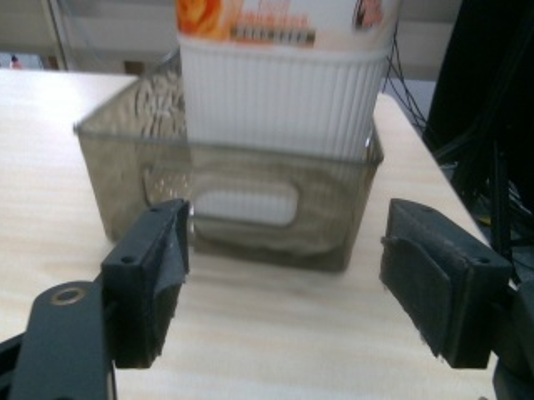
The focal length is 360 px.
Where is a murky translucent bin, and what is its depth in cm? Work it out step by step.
Pixel: (279, 200)
Opposite edges: (77, 125), (361, 218)
Span in the image = sqrt((361 - 77)^2 + (218 - 125)^2) = 299 px
Actual span: about 15.4 cm
Depth = focal length * actual span / span in the image = 360 * 15.4 / 299 = 18.5 cm
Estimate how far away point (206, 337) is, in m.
0.174
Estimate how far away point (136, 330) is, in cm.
7.2
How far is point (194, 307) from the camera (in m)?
0.188
